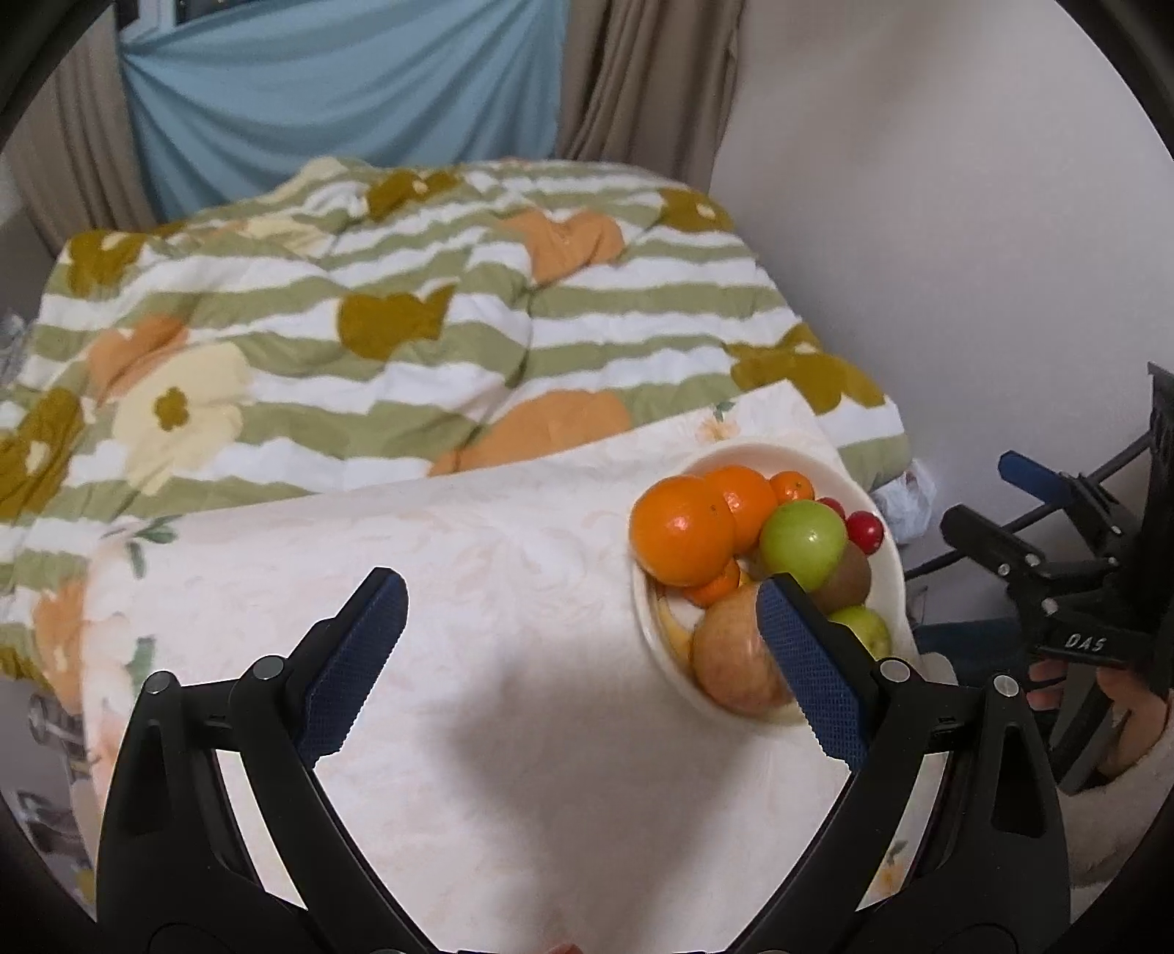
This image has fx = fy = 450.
<question>Moving the white fruit bowl located at (768,459) away from the photo's centre by pushing: which side is the pusher on, left or right?</question>
<answer>left</answer>
<question>Which way, right or left, should you tell someone standing in front of the camera and facing it to turn so the white fruit bowl located at (768,459) is straight ahead?</question>
<answer>left</answer>
<question>Swiping on a touchscreen showing this image from the tangerine located at (679,525) straight over to the small red fruit located at (866,531), would the swipe go right or left?</question>
<answer>right</answer>
